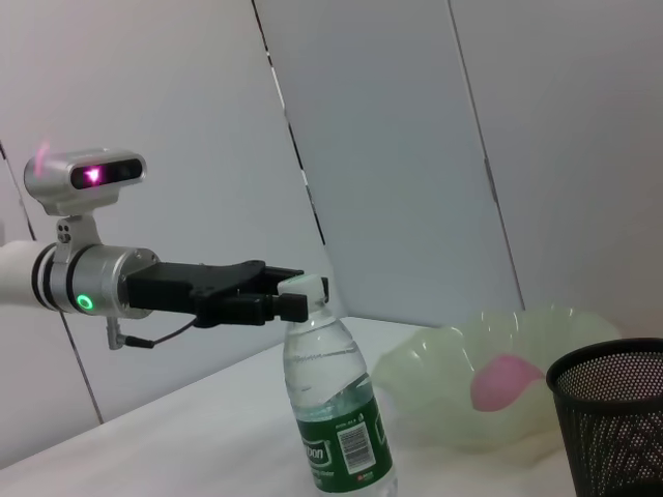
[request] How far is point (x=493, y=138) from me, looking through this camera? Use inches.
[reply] 25.6 inches.
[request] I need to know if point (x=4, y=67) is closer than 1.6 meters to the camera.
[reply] Yes.
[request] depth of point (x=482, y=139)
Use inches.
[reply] 26.2 inches.
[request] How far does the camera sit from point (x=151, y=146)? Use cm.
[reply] 90.2 centimeters.
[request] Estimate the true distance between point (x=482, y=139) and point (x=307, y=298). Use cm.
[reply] 32.8 centimeters.
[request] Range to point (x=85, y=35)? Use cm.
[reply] 85.8 centimeters.
